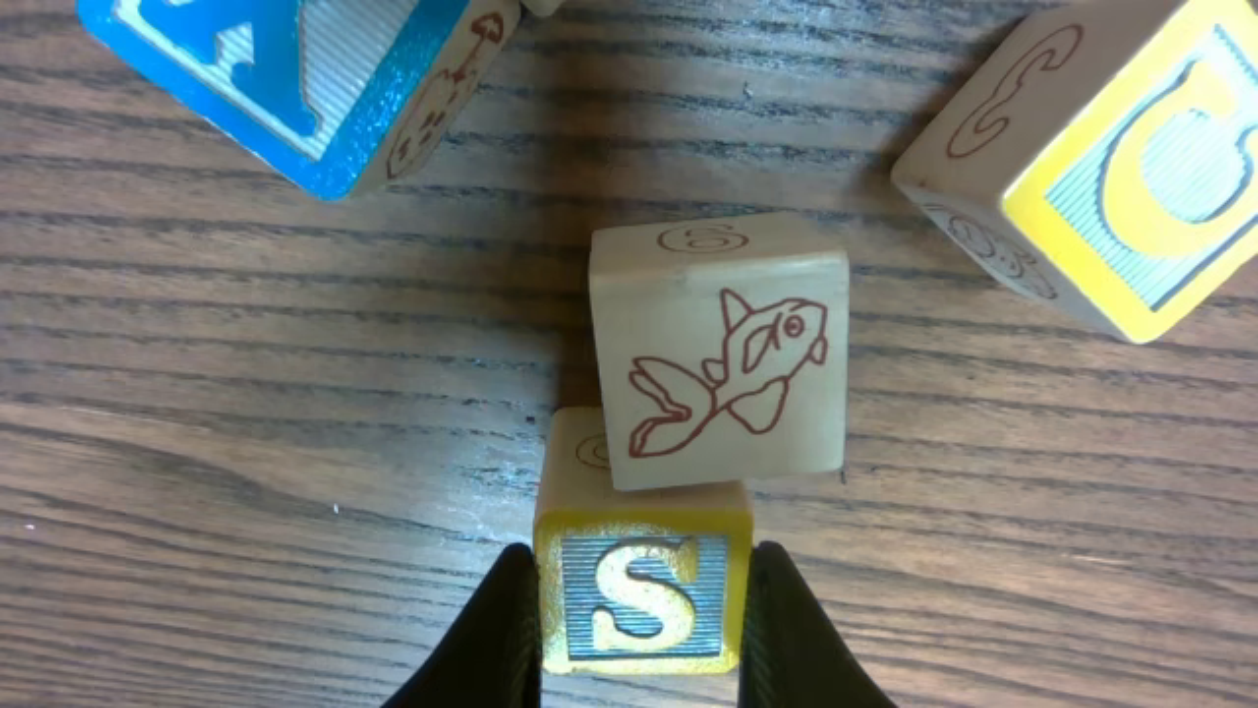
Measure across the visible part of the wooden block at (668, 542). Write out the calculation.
Real size ≈ 2.9 cm
Endpoints: (534, 538), (748, 545)
Size in the image = √((748 - 534)² + (545 - 538)²) = 214 px
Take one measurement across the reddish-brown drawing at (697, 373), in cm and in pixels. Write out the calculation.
Real size ≈ 2.0 cm
Endpoints: (629, 373), (797, 373)
Size in the image = 797 - 629 = 168 px
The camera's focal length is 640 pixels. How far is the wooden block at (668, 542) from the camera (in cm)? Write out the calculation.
Depth = focal length · real size / size in the image = 640 · 2.9 / 214 = 8.7 cm
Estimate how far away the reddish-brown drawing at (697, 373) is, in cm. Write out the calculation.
Depth = focal length · real size / size in the image = 640 · 2.0 / 168 = 7.6 cm
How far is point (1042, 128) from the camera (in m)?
0.07
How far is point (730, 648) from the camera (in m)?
0.09
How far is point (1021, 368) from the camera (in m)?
0.11
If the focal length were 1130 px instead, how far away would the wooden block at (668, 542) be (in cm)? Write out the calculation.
Depth = focal length · real size / size in the image = 1130 · 2.9 / 214 = 15.3 cm
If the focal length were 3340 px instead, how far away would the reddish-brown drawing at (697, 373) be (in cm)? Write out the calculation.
Depth = focal length · real size / size in the image = 3340 · 2.0 / 168 = 39.8 cm
